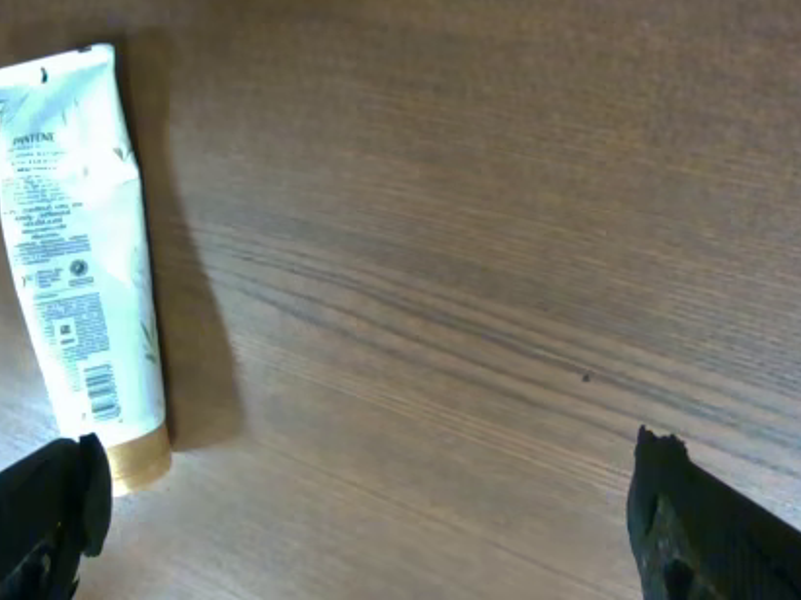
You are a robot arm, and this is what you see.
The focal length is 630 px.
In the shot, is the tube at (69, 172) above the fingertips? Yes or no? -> Yes.
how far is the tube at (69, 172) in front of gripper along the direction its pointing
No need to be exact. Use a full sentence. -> Ignoring sideways offset, the tube at (69, 172) is ahead of the fingertips along the gripper's pointing direction by 22 centimetres.
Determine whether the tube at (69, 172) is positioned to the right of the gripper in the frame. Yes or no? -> No
